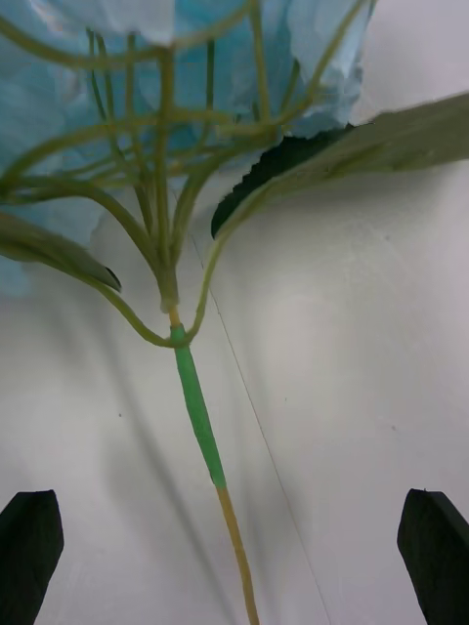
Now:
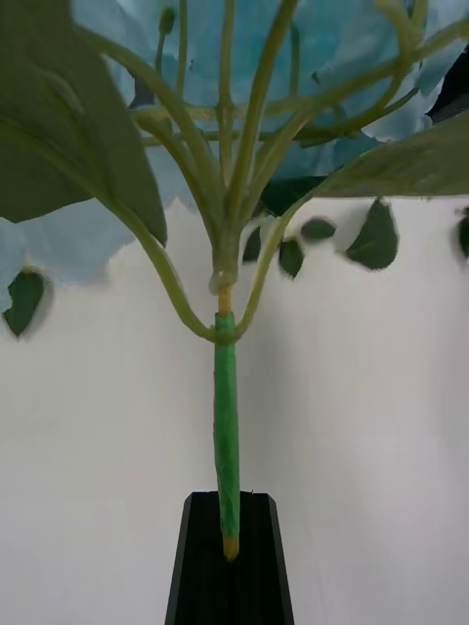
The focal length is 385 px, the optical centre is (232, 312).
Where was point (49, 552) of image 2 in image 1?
out of view
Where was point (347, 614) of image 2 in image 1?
[376, 604]
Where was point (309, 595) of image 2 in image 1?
[274, 571]
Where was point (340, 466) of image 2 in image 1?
[357, 272]
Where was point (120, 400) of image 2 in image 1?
out of view
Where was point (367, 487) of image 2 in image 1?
[436, 324]
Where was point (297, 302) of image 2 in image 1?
out of view
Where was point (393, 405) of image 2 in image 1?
out of view
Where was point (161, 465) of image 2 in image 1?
out of view
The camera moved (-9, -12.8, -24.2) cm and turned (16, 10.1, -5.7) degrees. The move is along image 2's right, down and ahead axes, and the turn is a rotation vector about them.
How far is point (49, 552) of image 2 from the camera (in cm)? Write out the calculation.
Same point in image 1: out of view, so can't triangulate
Estimated depth: about 29.1 cm
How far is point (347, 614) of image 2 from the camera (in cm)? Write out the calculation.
Same point in image 1: (376, 604)
Lens distortion: too large to triangulate
Estimated depth: about 36.3 cm
